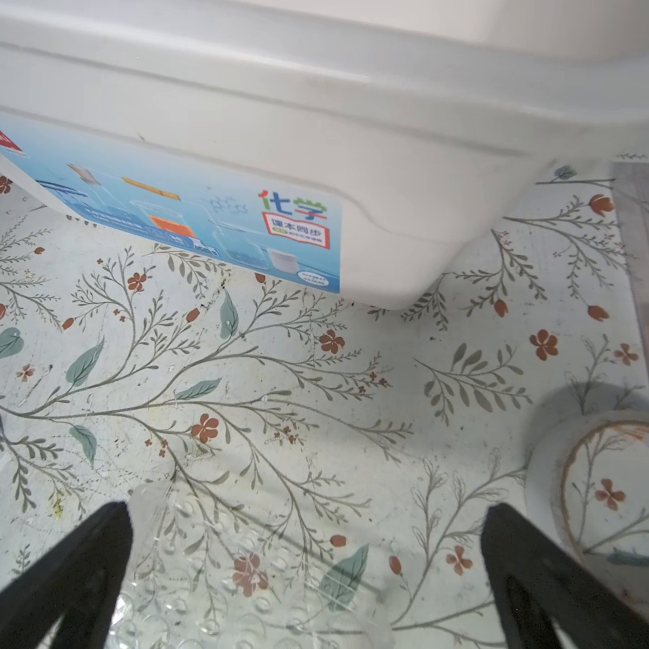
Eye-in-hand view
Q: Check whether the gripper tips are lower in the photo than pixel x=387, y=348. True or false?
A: True.
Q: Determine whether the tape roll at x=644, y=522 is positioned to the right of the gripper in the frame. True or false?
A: True.
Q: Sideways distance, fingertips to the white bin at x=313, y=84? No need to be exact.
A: Right by 3 mm.
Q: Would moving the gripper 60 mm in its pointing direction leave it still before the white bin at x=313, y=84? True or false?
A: False.
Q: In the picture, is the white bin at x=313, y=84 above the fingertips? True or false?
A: True.
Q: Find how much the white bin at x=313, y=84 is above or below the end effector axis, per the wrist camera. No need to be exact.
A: Up by 93 mm.
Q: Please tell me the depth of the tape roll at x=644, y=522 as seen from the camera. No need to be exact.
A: About 188 mm.
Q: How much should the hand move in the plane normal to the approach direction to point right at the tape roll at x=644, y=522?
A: Right by 177 mm, then down by 87 mm.
